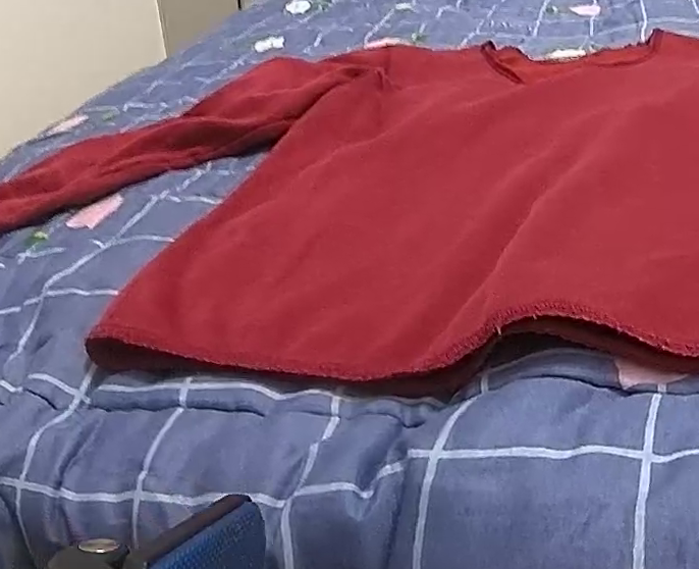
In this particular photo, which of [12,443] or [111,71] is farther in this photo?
[111,71]

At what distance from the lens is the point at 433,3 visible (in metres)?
1.057

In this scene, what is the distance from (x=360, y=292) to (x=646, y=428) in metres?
0.157

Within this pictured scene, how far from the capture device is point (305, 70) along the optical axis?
2.240ft

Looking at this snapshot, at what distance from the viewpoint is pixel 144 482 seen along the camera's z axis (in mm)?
285

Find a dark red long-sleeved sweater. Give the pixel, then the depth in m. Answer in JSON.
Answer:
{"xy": [533, 216], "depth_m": 0.348}

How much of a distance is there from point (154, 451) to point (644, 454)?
18.6 centimetres

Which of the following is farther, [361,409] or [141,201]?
[141,201]

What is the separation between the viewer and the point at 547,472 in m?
0.226

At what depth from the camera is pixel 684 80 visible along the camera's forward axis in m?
0.547

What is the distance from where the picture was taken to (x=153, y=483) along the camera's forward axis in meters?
0.284

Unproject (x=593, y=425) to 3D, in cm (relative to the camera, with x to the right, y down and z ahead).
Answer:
(8.1, 4.7, 24.4)

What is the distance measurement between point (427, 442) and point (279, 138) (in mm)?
390

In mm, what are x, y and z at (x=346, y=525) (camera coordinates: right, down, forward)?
(-3, 80, 249)

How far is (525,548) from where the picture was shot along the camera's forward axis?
0.210 m

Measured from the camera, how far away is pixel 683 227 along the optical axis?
1.141 ft

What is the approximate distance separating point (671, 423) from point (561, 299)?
0.065 meters

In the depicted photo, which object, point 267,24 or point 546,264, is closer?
point 546,264

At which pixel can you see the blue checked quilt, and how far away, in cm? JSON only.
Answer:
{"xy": [604, 492], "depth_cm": 21.5}
